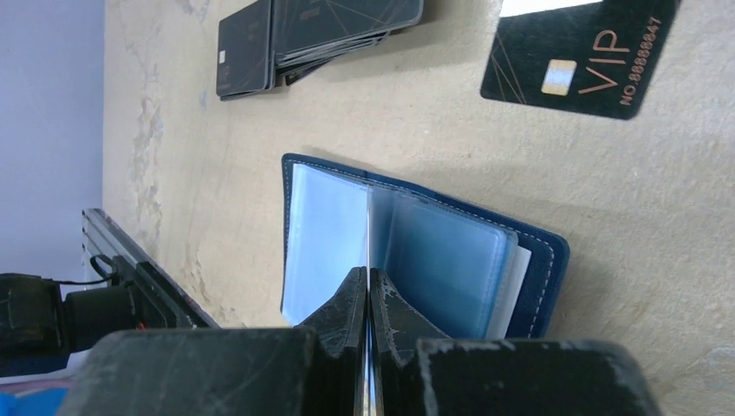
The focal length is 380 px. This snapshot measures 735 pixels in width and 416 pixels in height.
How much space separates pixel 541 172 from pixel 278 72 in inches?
6.70

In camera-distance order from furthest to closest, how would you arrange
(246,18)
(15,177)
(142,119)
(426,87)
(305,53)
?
(15,177)
(142,119)
(246,18)
(305,53)
(426,87)

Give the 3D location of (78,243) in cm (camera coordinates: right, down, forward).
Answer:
(-49.3, 5.1, 62.0)

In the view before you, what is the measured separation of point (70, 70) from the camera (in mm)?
556

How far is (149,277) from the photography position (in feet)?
1.345

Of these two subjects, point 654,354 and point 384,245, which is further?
point 384,245

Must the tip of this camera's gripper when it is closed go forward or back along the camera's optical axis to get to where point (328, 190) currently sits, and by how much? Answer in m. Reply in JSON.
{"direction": "forward", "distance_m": 0.036}

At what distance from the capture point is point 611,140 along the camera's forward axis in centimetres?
11.6

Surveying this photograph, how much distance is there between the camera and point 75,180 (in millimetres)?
595

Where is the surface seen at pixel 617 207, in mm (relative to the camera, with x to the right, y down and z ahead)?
(76, -2, 116)

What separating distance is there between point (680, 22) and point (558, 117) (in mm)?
39

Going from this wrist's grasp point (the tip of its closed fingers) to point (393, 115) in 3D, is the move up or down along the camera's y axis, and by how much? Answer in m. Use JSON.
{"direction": "up", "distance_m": 0.071}

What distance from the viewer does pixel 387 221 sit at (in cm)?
16.3

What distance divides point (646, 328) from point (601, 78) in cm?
7.8

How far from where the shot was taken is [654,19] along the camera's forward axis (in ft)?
0.353

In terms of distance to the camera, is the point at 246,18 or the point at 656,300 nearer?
the point at 656,300

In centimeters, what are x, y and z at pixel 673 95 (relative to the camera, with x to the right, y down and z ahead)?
(8.5, -3.3, 10.6)

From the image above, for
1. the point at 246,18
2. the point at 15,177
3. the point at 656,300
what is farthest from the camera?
the point at 15,177

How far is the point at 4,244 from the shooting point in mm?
553

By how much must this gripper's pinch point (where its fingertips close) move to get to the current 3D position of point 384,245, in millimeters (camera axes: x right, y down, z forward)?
(6, -12, 16)

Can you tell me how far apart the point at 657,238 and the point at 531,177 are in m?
0.042

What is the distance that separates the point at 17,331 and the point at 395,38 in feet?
1.293

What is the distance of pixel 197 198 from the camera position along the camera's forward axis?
1.078 ft

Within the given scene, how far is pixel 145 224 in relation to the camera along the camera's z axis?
1.422ft

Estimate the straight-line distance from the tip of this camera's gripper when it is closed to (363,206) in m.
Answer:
0.036

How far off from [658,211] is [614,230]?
13 mm

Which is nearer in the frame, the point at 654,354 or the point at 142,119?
the point at 654,354
